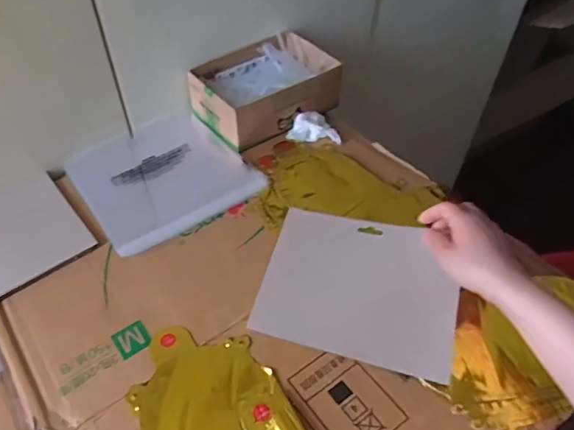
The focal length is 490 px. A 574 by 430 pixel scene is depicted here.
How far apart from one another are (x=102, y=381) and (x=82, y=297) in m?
0.104

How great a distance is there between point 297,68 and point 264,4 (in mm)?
131

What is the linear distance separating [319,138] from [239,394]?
0.386 meters

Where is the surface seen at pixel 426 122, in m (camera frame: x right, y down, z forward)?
(0.409, -0.275, 1.518)

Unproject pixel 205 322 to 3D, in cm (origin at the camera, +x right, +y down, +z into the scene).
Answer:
(-8.5, 11.0, 48.6)

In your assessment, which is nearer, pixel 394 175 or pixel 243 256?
pixel 243 256

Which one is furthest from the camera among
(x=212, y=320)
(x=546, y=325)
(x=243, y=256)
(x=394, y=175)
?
(x=394, y=175)

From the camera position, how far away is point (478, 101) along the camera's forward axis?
55.82 inches

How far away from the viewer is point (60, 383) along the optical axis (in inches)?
17.19

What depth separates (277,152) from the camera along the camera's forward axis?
66.9 cm

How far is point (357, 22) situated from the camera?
0.857 meters

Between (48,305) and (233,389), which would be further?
(48,305)

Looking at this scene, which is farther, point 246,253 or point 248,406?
point 246,253

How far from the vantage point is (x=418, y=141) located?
1.555m

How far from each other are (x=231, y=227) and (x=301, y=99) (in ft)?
0.718

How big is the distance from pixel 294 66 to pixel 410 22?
2.602 feet

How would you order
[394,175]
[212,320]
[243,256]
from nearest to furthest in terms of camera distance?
[212,320]
[243,256]
[394,175]

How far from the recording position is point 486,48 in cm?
132.1

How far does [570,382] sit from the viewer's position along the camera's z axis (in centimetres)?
40.8

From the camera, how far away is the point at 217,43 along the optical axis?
30.26 inches

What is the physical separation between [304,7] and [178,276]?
0.498 m

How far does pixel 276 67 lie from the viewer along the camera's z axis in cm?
72.5

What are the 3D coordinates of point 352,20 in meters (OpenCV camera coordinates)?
(0.106, -0.329, 0.850)
